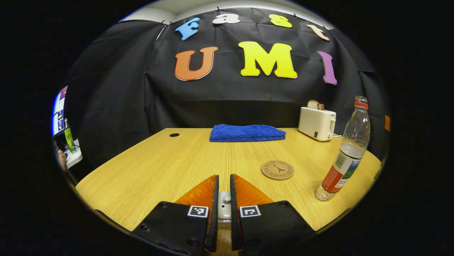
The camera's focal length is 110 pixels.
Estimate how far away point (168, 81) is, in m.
0.621
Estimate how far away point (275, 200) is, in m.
0.158
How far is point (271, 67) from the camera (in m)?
0.521
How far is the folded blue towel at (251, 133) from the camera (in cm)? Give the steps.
True size ≈ 33.9 cm
Edge pixels: (210, 133), (286, 133)
Apparent size = 286 - 210 = 76 px
Depth = focal length * true size / apparent size = 110 * 33.9 / 76 = 49.1 cm
